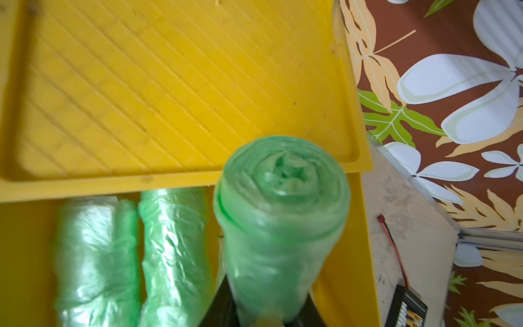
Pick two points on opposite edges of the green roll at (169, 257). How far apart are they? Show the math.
Actual size ≈ 3.6 cm
Opposite edges: (144, 257), (207, 257)
Apparent size = 207 - 144 = 63 px
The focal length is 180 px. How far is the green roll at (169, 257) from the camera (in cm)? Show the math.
Depth = focal length · actual size / apparent size = 180 · 3.6 / 63 = 10.3 cm
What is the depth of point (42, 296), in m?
0.088
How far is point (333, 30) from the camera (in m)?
0.130
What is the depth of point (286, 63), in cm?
11.5
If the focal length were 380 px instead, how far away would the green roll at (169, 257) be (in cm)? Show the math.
Depth = focal length · actual size / apparent size = 380 · 3.6 / 63 = 21.7 cm
